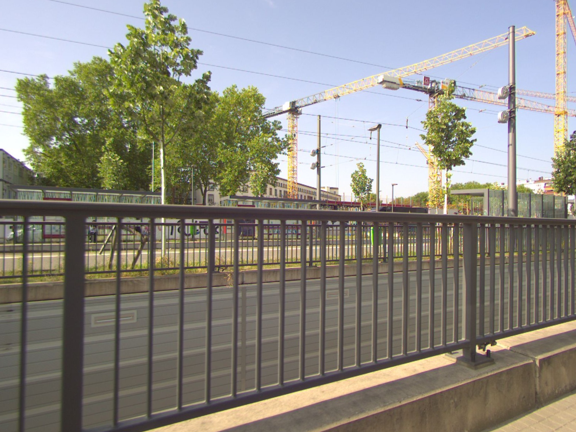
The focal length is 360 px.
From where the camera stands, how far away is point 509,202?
16.0 m

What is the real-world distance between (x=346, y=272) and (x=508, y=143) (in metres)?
11.6

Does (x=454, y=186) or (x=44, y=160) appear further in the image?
(x=44, y=160)

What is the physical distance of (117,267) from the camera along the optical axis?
6730mm

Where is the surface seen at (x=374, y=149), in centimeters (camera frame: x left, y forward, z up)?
(-323, 1351, 238)

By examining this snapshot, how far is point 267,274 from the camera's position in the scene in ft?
26.7

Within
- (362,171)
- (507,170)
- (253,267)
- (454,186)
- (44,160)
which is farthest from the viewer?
(44,160)

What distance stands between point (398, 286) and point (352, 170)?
23104 mm

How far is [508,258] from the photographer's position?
2848 millimetres

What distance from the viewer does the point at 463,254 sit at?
255 cm

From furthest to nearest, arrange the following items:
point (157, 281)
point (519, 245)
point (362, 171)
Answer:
point (362, 171) → point (157, 281) → point (519, 245)

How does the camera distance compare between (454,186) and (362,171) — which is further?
(362,171)

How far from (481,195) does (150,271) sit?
15217mm

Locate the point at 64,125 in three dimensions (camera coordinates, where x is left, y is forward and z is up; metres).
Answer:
(25.93, 42.20, 10.03)

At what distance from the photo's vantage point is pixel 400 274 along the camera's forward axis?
1014cm

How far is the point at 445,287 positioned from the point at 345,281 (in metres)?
3.99

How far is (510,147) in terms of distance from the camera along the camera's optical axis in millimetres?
16057

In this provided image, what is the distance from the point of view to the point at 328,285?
8.86 meters

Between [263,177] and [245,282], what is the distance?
762 inches

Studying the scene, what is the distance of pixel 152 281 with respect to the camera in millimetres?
6873

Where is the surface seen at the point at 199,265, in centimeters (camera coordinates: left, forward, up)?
(190, 783, -103)

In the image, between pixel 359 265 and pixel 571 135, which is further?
pixel 571 135

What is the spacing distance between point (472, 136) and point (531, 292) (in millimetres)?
11667
